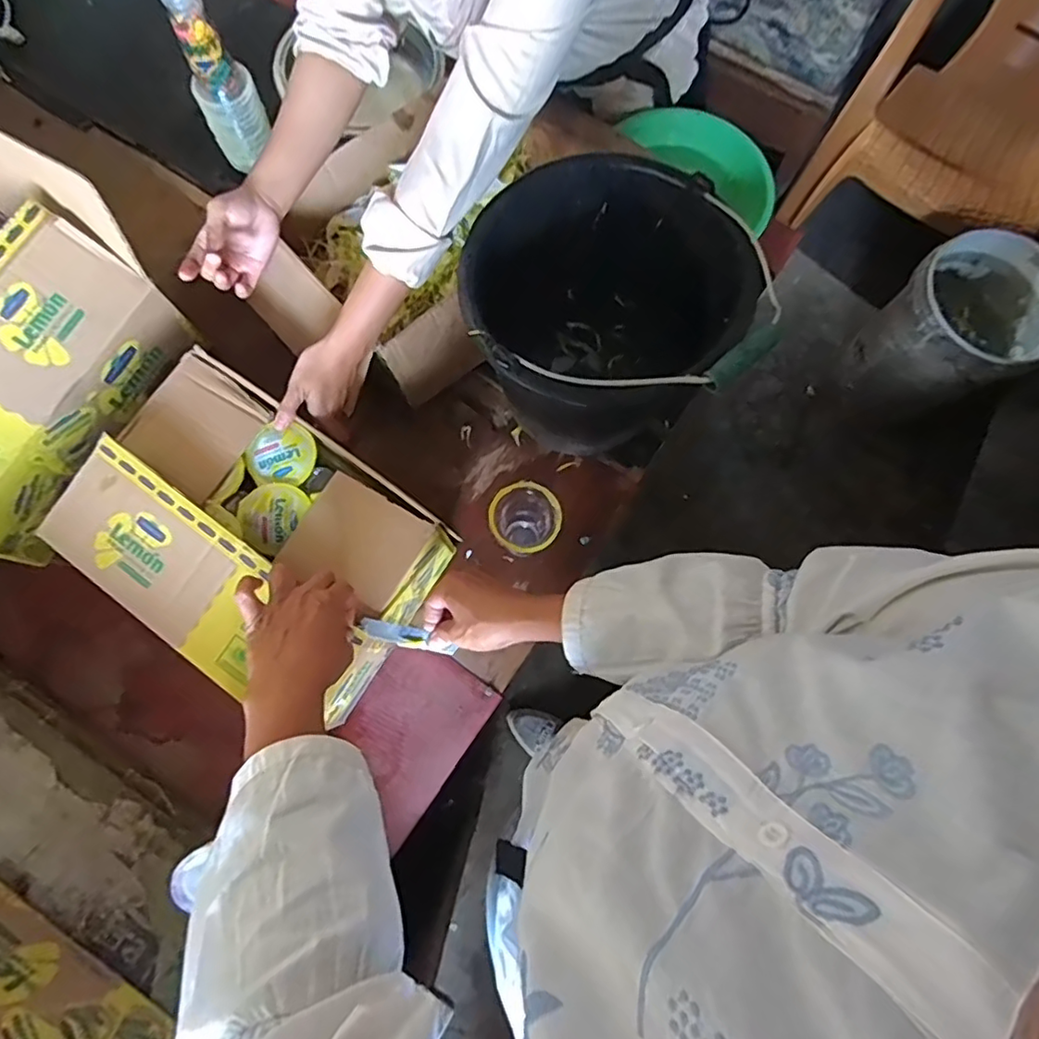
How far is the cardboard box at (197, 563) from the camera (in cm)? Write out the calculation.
Edge pixels: (94, 447), (388, 655)
Actual size parallel to the image plane: about 37.5 cm
Apparent size = sqrt((388 - 94)^2 + (655 - 447)^2) = 360 px
Focal length: about 590 px
Depth = focal length * actual size / apparent size = 590 * 37.5 / 360 = 61.5 cm
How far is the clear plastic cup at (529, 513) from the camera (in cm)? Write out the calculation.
Edge pixels: (487, 518), (563, 518)
Actual size parallel to the image plane: about 8.6 cm
Apparent size = 563 - 487 = 76 px
Depth = focal length * actual size / apparent size = 590 * 8.6 / 76 = 66.8 cm
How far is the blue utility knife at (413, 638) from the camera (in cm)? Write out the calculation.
Edge pixels: (358, 627), (456, 646)
Actual size parallel to the image plane: about 9.5 cm
Apparent size = sqrt((456 - 358)^2 + (646 - 627)^2) = 100 px
Depth = focal length * actual size / apparent size = 590 * 9.5 / 100 = 56.0 cm
